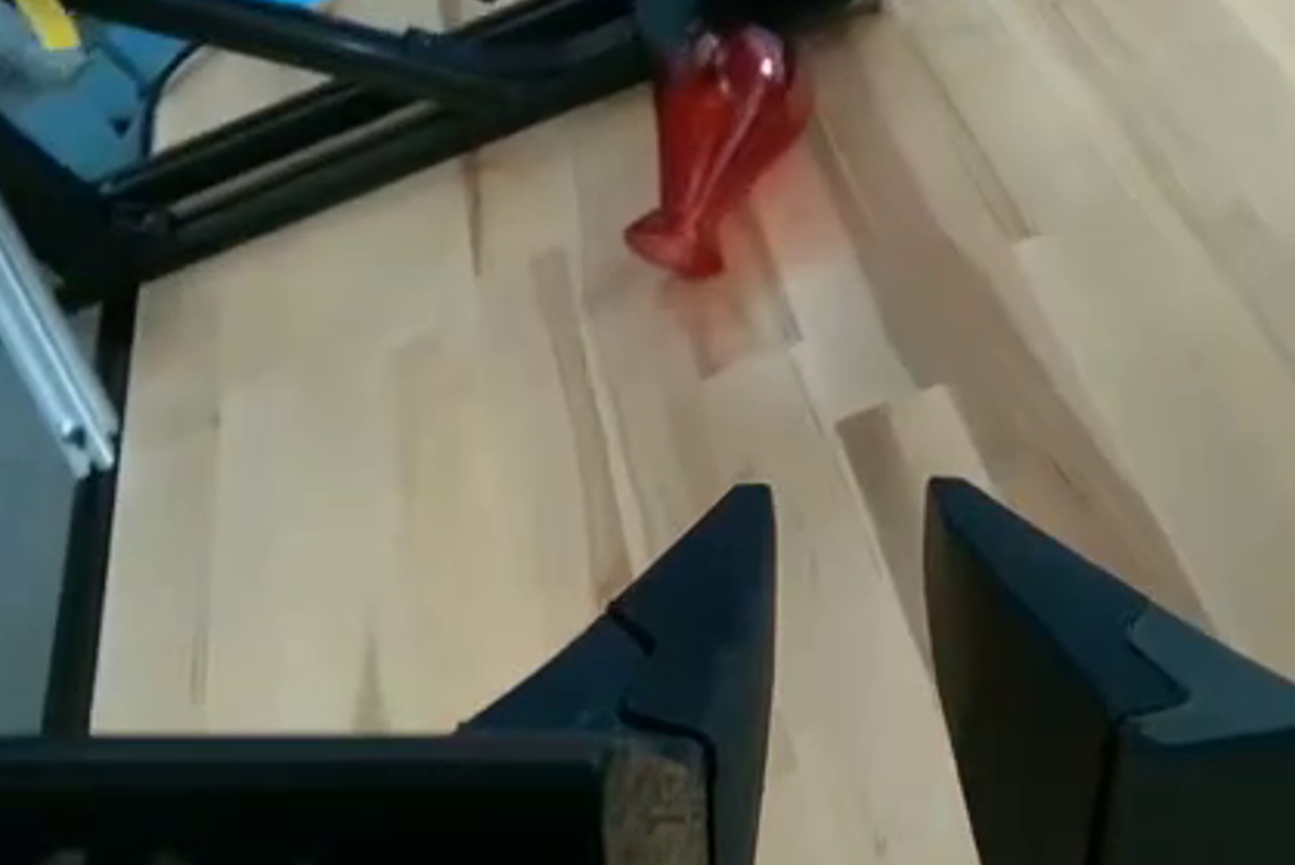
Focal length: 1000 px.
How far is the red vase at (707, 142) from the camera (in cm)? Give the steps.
Actual span ≈ 11.2 cm
Edge pixels: (642, 253), (772, 34)
Span in pixels = √((772 - 642)² + (253 - 34)²) = 255 px
Depth = focal length × actual span / span in pixels = 1000 × 11.2 / 255 = 43.9 cm
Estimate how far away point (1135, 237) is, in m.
0.387
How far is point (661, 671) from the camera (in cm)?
6.5
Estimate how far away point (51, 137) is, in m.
0.479
